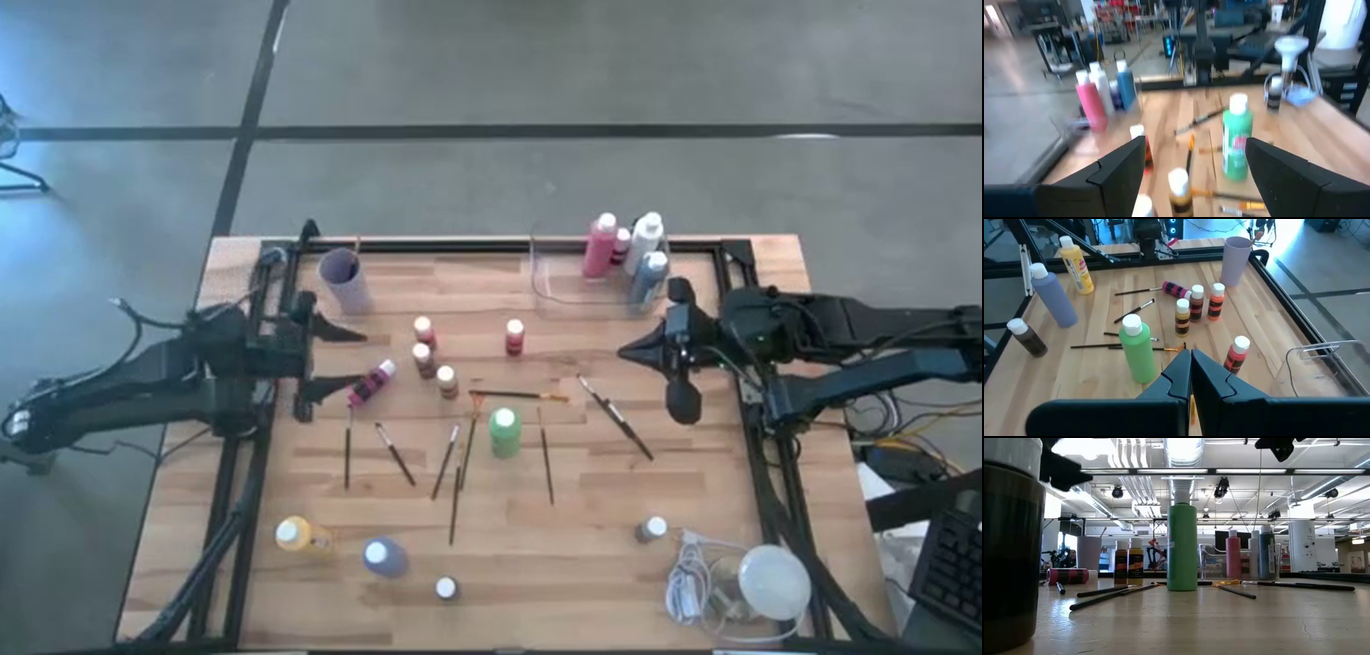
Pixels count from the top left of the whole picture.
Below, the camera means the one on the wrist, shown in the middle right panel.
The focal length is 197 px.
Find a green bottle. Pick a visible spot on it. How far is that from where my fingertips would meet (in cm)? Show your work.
Where the fingertips would meet: at (1195, 359), depth ~ 10.9 cm
Green bottle: at (1137, 352), depth ~ 31.7 cm
Forward = object depth - fingertip depth = 31.7 - 10.9 = 20.8 cm
Right of the fingertips ~ -7.3 cm
Down from the fingertips ~ 2.4 cm
Distance = sqrt(forward**2 + right**2 + down**2) = sqrt(20.8**2 + (-7.3)**2 + 2.4**2) = 22.2 cm
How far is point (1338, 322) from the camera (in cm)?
167.6
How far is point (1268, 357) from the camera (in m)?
0.441
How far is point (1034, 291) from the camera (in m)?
0.598
